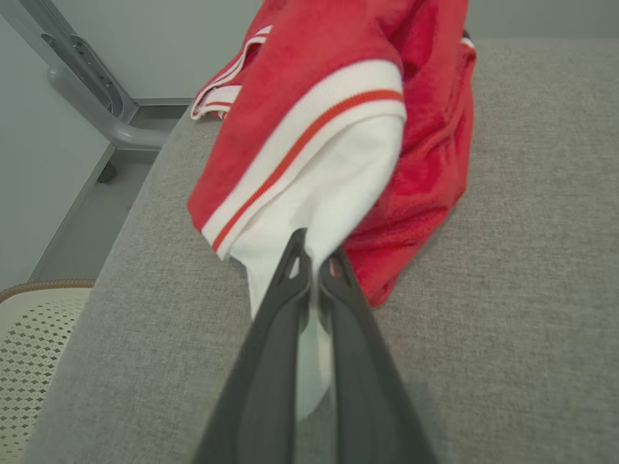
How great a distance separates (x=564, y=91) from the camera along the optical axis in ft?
0.553

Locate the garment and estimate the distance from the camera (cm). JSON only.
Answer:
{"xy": [343, 116], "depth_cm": 10.0}

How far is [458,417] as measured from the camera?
0.109 m

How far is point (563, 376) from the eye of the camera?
107 millimetres

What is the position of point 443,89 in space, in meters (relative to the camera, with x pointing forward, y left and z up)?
(0.122, -0.053, 0.056)

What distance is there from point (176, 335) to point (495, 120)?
197 millimetres

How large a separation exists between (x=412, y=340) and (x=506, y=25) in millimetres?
513

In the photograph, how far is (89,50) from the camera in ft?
1.962

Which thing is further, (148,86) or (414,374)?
(148,86)

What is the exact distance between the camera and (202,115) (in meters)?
0.232

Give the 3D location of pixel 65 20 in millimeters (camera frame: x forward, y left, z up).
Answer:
(557, 470, 408)

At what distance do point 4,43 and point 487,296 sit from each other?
68.8 centimetres

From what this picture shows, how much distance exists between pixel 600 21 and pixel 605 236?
0.478 metres

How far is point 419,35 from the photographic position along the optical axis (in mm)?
119

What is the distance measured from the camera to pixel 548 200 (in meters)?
0.138

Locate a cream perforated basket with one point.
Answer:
[2,367]

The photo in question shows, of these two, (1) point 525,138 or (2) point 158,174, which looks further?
(2) point 158,174

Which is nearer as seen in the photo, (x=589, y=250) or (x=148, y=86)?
(x=589, y=250)

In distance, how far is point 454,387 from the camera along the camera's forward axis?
0.113 metres
